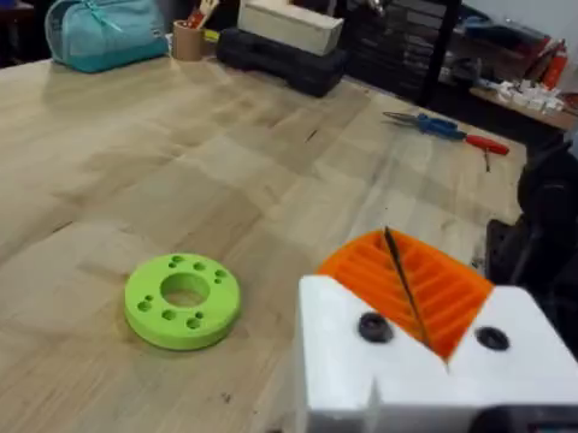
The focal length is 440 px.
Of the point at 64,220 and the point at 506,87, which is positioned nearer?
the point at 64,220

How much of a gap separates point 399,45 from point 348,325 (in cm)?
164.2

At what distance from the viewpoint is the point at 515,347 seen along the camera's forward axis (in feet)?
0.361

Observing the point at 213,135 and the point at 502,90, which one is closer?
the point at 213,135

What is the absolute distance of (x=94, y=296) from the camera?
36.9 centimetres

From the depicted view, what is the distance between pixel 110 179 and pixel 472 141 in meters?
0.694

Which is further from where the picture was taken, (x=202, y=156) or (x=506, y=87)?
(x=506, y=87)

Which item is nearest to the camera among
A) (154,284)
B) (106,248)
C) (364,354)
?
(364,354)

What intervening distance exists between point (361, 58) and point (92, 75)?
3.761 feet

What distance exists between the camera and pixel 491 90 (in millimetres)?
1500

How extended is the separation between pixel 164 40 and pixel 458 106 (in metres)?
1.046

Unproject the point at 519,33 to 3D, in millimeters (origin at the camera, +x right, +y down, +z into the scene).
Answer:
(847, -674, 1633)

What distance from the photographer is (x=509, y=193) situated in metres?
0.739

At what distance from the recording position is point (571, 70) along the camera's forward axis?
1827mm

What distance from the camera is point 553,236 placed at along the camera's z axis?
448 mm

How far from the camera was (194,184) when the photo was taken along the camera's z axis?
0.539 metres

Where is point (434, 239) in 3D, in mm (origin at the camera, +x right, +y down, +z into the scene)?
(187, 30, 569)

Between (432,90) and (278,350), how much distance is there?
1405 millimetres

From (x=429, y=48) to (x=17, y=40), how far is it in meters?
1.836

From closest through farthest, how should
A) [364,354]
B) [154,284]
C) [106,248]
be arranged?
[364,354]
[154,284]
[106,248]

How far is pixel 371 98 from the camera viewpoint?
975mm

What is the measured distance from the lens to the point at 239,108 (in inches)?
29.83

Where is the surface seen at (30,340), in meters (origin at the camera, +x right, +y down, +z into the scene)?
(-0.193, 0.093, 0.324)
